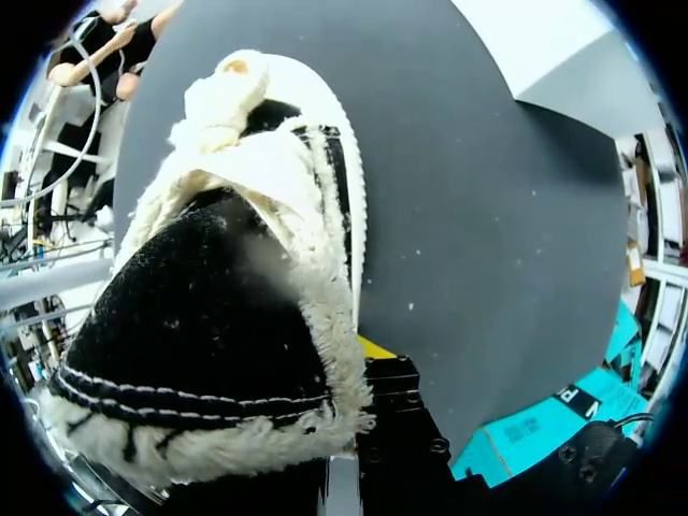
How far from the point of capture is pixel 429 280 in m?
0.14

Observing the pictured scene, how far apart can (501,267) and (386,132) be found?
0.12 meters

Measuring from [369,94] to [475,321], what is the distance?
0.18 metres

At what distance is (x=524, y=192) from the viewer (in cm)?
13.2

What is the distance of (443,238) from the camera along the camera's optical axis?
138mm

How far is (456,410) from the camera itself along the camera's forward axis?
0.15m

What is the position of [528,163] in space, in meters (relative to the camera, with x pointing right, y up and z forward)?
(0.151, 0.074, 0.129)

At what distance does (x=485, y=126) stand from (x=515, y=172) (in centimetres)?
4.2

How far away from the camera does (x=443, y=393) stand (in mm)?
150

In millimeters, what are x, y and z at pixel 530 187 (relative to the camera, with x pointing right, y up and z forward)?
(150, 53, 131)

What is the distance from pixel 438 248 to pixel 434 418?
0.15 metres

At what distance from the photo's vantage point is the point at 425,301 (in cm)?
14.2

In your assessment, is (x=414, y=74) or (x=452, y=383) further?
(x=452, y=383)

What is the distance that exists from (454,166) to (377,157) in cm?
5.3

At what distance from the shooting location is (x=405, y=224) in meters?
0.14

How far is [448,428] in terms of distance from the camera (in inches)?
6.08

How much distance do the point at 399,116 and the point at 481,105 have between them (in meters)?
0.07

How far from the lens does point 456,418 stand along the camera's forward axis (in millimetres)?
153

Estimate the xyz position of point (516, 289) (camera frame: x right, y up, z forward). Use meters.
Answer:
(0.136, -0.028, 0.140)

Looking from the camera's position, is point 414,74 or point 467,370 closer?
point 414,74
